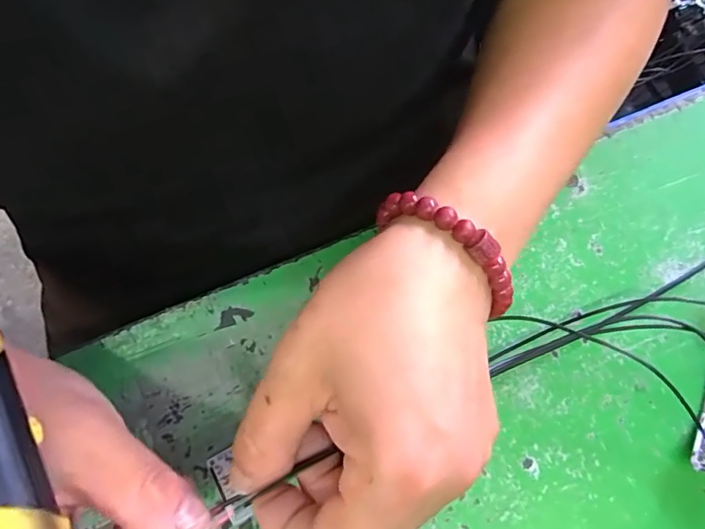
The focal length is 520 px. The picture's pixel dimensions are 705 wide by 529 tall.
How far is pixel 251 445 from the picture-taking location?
0.568ft

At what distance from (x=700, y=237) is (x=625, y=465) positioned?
129 mm

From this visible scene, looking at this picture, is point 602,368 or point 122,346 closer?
point 602,368

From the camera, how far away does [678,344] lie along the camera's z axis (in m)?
0.251

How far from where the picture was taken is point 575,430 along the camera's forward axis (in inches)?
9.56

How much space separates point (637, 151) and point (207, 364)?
26.4 cm

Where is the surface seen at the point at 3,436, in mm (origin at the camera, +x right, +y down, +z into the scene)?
(-98, 48, 159)

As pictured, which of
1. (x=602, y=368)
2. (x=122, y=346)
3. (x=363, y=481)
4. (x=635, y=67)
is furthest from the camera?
(x=122, y=346)

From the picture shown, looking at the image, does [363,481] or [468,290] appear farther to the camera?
[468,290]

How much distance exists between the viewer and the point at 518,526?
234mm

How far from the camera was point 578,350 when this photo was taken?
0.254 meters

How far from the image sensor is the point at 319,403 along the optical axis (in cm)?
16.9

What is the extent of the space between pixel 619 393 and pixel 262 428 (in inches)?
6.94

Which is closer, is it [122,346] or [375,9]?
[375,9]

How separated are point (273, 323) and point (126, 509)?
0.385ft

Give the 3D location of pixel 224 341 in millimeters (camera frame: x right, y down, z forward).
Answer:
(-64, 39, 274)

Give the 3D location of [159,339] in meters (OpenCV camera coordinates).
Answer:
(-0.097, 0.038, 0.279)

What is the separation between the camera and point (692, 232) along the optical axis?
26.5 centimetres

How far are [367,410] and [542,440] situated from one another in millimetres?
133

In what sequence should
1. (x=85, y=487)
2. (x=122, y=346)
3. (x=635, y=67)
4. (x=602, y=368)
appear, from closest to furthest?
(x=85, y=487) → (x=635, y=67) → (x=602, y=368) → (x=122, y=346)

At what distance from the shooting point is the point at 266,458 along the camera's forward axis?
0.173 metres

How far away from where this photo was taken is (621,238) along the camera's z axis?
267 millimetres

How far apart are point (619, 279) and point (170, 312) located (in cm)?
23.7
